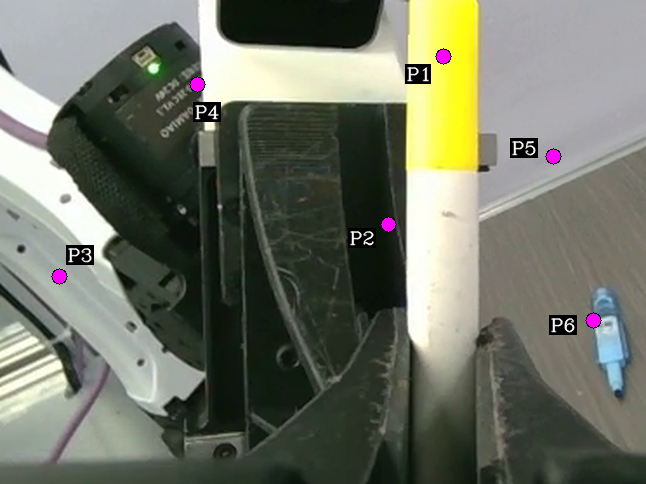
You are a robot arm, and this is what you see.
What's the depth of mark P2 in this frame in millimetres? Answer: 184 mm.
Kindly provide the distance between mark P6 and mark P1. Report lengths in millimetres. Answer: 550 mm.
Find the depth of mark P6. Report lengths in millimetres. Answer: 620 mm.
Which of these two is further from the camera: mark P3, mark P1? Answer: Mark P3.
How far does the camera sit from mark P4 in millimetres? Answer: 260 mm.
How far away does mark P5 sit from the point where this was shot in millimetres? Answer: 864 mm.
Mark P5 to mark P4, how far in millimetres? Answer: 683 mm.
